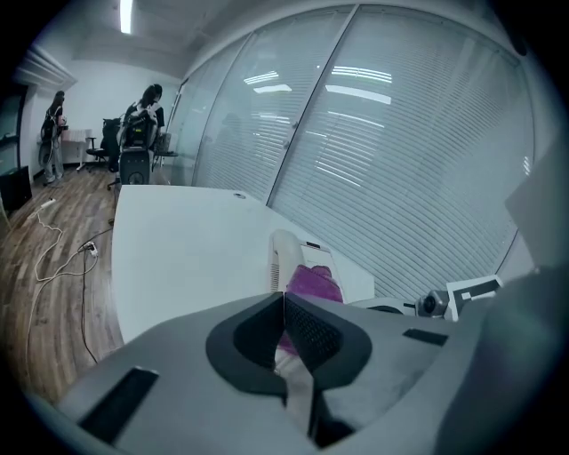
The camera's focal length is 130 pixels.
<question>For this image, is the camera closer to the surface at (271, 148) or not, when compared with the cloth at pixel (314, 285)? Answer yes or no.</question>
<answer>no</answer>
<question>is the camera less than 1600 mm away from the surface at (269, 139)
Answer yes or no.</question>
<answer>yes</answer>
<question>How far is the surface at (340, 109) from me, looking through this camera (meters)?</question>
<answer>about 0.473 m</answer>
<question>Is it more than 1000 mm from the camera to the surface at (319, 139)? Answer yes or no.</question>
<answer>no</answer>
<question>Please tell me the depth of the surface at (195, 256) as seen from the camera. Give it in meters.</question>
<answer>about 0.254 m</answer>
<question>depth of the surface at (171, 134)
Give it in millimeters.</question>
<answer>about 1280 mm</answer>
